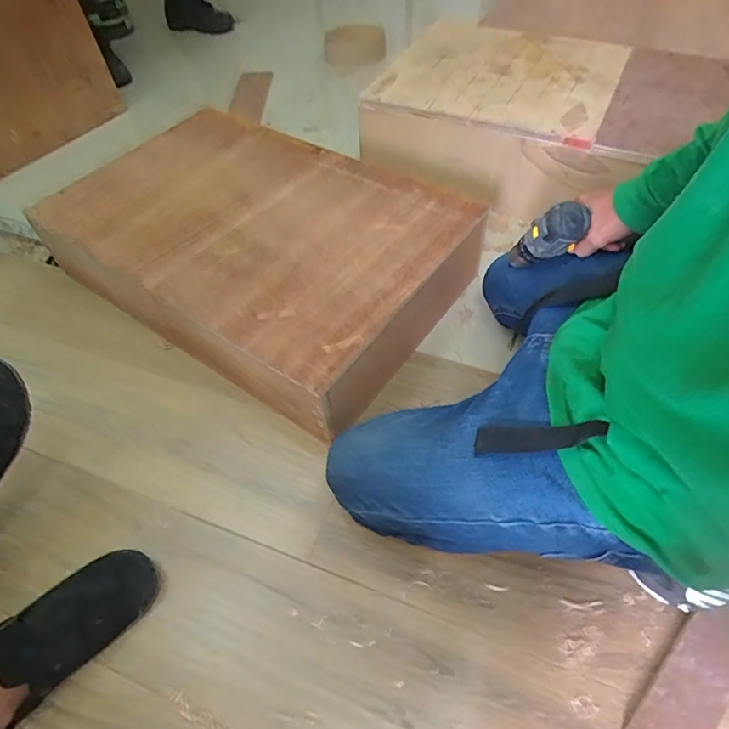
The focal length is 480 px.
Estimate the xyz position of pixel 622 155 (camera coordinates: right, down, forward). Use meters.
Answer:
(0.493, -0.400, 0.916)

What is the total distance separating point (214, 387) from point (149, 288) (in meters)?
0.201

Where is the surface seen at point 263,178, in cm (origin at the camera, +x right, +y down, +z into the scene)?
(-20.5, -37.7, 97.4)

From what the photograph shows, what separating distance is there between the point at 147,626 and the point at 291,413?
346 mm

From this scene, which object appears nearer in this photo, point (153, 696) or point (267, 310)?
point (153, 696)

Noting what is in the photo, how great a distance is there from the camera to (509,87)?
1.039 meters

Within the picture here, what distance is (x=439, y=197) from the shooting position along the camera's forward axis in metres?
0.885

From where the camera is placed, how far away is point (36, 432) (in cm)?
81.3

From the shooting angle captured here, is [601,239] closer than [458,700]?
No

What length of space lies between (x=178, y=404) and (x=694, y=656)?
0.814 m

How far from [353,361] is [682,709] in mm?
556

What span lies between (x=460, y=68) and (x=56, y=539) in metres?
1.207

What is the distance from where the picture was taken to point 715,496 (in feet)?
0.860

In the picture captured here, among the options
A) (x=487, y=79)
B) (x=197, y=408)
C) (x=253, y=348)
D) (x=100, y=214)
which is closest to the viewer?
(x=253, y=348)

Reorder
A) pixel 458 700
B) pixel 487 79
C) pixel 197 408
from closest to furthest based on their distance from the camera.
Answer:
pixel 458 700 → pixel 197 408 → pixel 487 79

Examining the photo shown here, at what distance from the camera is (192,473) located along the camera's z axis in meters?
0.761

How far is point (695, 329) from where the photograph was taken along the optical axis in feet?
0.990

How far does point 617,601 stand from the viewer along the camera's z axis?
2.026ft

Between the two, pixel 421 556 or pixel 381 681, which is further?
pixel 421 556

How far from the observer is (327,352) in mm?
682

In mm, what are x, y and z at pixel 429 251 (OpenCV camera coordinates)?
(108, -188, 794)

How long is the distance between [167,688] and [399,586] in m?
0.311

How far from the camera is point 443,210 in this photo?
34.11 inches
